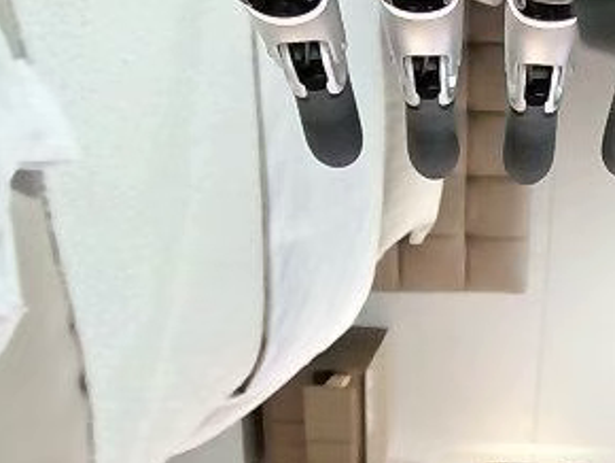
Query: Estimate the camera's range to the spot at (115,353). Report lengths in mm.
Result: 607 millimetres
Query: the spot at (121,88) or the spot at (410,139) nearer to camera
Result: the spot at (410,139)
Query: Can you tell how much farther the camera is from the spot at (234,315) than from the spot at (145,243) (mm)?
Result: 208 millimetres
Query: Please identify which of the spot at (117,321) and the spot at (22,228) is nearest the camera.
Result: the spot at (22,228)
